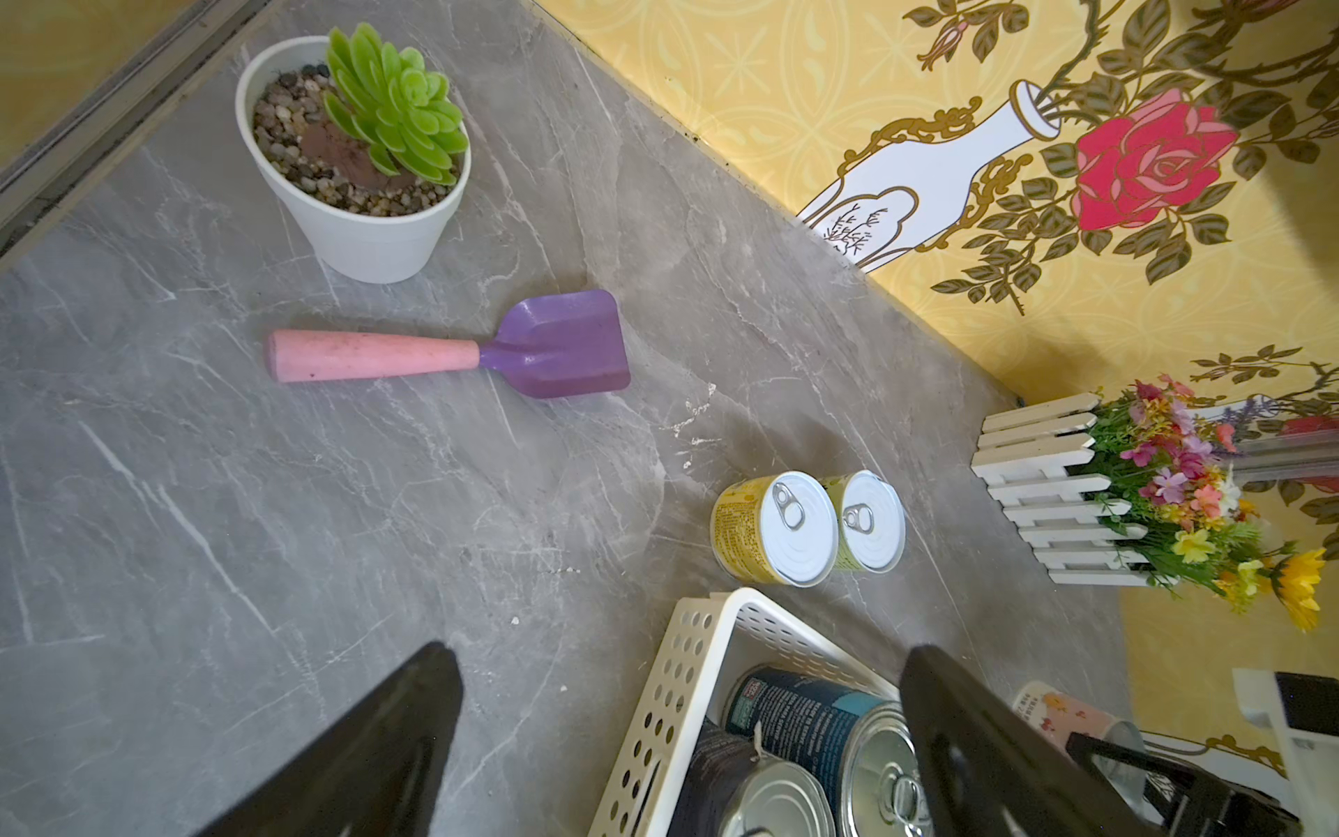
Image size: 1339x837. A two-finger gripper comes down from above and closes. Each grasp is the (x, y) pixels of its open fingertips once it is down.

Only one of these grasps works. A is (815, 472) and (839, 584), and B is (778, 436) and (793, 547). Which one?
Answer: A

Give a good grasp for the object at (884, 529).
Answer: [[814, 471], [830, 580]]

